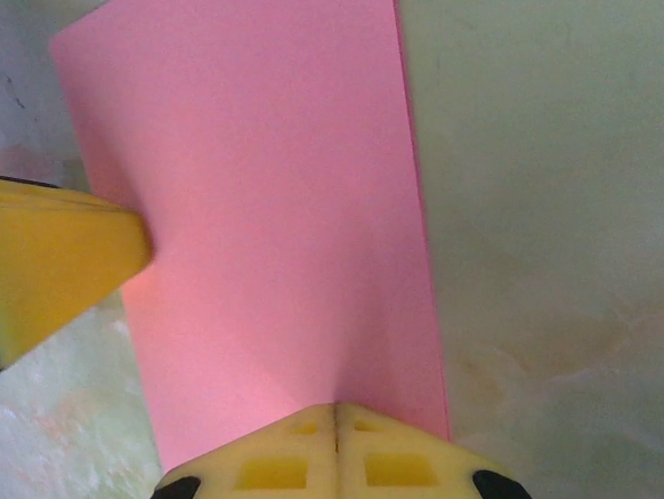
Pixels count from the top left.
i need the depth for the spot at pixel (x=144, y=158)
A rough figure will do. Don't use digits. eleven centimetres
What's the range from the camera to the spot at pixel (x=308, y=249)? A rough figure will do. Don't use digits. nine centimetres
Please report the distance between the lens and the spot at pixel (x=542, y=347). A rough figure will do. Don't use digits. seven centimetres
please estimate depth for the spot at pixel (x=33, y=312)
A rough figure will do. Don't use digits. nine centimetres
